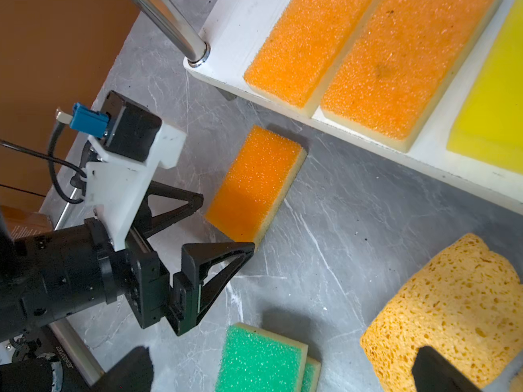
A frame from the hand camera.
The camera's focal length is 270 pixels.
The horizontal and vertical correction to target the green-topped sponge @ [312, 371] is 23 mm to the right and 123 mm down.
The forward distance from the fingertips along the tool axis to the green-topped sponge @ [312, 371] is 77 mm.
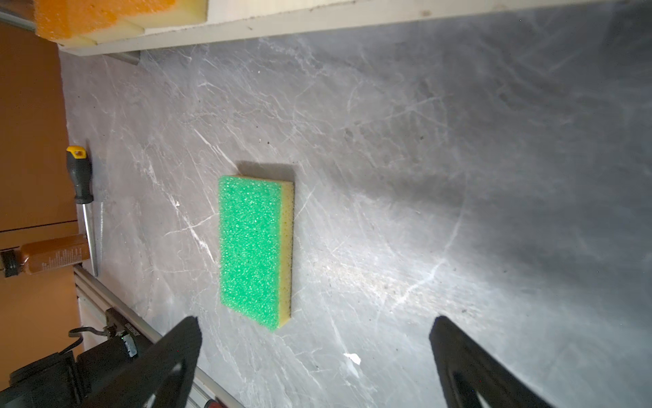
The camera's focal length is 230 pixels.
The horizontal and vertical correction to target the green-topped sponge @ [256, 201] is 47 mm to the left and 3 mm up.
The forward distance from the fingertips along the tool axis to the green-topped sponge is 100 mm.
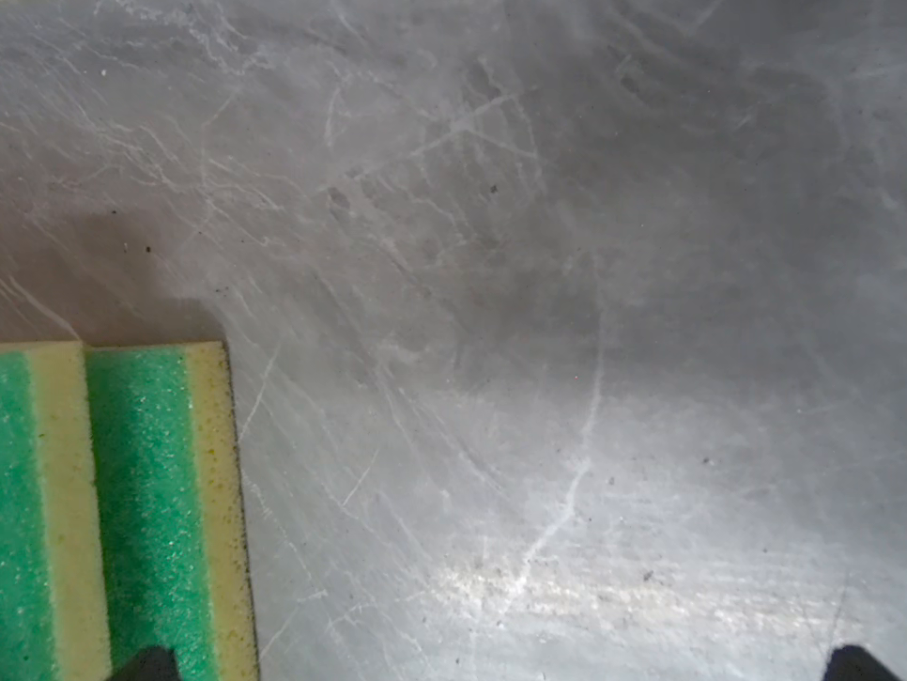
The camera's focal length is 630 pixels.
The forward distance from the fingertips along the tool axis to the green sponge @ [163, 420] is 88 mm.
